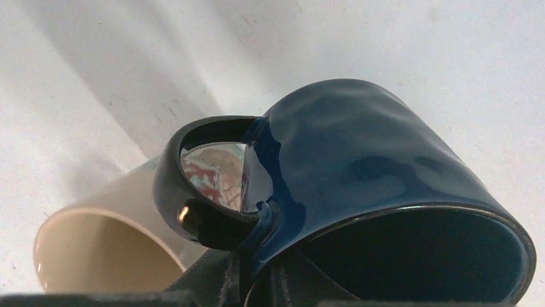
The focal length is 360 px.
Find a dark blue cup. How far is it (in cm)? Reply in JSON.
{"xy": [365, 196], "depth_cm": 9.6}
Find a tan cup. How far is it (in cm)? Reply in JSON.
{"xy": [110, 249], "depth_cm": 21.3}
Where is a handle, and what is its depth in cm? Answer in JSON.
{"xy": [214, 225], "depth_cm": 10.7}
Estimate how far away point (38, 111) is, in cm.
30.8
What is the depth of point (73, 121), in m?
0.304
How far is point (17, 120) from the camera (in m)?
0.317
